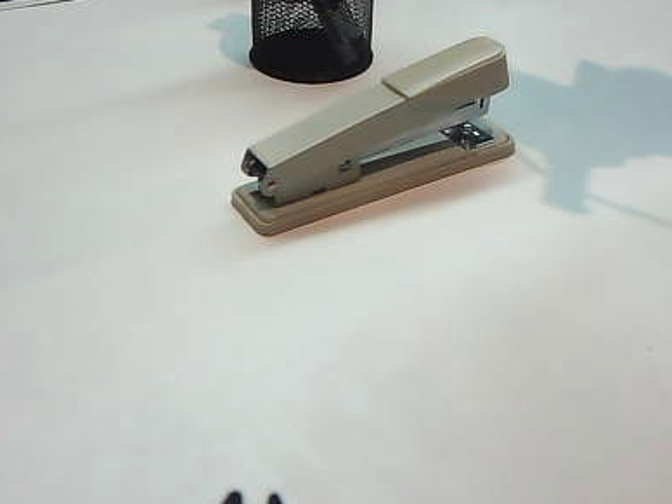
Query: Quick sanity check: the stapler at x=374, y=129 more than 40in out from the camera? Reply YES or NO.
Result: NO.
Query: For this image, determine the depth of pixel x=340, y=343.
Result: 0.313m.
